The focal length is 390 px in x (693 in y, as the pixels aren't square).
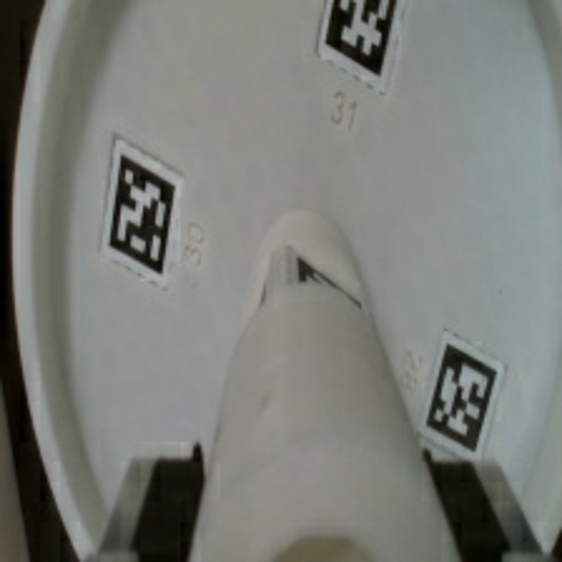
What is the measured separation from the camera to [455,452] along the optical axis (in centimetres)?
15.7

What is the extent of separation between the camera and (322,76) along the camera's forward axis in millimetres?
138

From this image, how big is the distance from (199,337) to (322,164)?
60 millimetres

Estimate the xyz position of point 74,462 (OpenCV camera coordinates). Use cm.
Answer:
(-8.5, 4.2, 16.0)

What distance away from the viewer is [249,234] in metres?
0.147

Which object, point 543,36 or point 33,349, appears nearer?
point 543,36

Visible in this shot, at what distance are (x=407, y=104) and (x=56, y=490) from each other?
155mm

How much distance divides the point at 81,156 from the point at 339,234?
3.74 inches

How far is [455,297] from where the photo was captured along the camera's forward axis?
0.483 feet

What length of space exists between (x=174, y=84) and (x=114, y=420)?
79 mm

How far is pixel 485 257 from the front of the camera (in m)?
0.144

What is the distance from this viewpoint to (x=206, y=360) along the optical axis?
0.155 meters

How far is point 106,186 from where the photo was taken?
0.479ft

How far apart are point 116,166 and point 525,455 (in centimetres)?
16.8

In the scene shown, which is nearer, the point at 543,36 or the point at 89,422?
the point at 543,36

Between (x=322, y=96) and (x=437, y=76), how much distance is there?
0.039 meters

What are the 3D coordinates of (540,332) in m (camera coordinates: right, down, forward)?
(0.094, 0.012, 0.146)

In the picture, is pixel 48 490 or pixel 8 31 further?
pixel 48 490

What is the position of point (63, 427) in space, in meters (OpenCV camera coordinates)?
(-0.088, 0.034, 0.158)

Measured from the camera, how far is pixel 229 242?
14.7 centimetres

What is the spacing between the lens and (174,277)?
0.493 ft
